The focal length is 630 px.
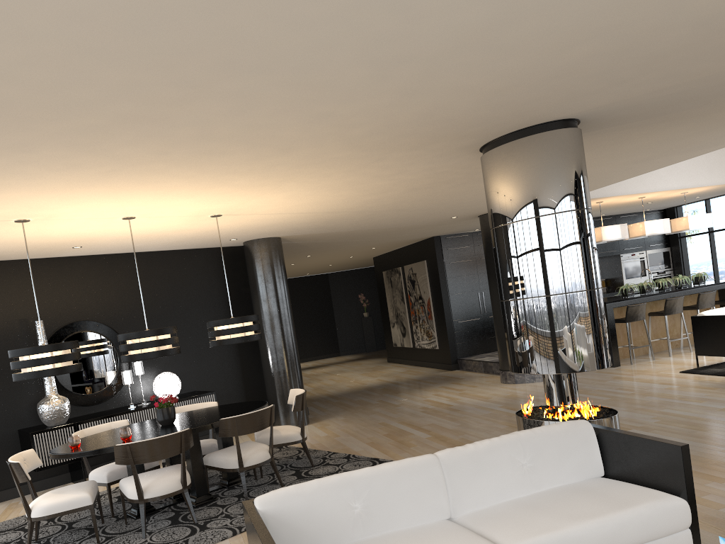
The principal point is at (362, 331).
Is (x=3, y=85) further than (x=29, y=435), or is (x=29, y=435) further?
(x=29, y=435)

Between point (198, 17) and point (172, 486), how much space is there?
3.93 m

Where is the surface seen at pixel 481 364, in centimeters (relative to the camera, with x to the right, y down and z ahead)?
(224, 61, 1174)

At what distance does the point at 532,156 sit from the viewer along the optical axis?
460cm

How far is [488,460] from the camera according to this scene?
3304mm

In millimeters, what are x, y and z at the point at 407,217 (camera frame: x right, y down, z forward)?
(642, -1629, 8924)

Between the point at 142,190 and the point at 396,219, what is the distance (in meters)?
4.72

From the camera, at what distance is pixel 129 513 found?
18.8 feet

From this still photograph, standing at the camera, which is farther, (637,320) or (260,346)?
(637,320)

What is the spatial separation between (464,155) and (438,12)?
2.84 m

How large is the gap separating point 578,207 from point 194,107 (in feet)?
9.20

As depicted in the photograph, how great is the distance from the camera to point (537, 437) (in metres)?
3.43

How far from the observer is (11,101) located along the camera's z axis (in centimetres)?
274

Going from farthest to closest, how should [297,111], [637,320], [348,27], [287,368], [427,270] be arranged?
1. [427,270]
2. [637,320]
3. [287,368]
4. [297,111]
5. [348,27]

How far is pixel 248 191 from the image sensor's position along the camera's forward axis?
5.43 metres

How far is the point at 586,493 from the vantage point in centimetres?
320

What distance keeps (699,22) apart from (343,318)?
17.6 meters

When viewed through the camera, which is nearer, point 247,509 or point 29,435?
point 247,509

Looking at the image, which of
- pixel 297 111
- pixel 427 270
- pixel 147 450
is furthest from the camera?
pixel 427 270

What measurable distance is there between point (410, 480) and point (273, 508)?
2.29ft

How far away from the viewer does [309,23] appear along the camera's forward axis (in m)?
2.42

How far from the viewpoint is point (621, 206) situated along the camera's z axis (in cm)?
1214

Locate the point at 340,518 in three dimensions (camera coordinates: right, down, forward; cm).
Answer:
(-11, 91, 304)
